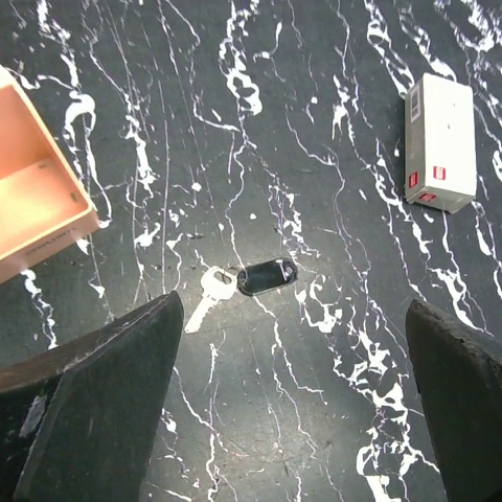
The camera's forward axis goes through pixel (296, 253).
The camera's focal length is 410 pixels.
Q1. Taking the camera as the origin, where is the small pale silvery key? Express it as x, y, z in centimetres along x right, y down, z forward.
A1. (-5.9, 2.7, 30.3)

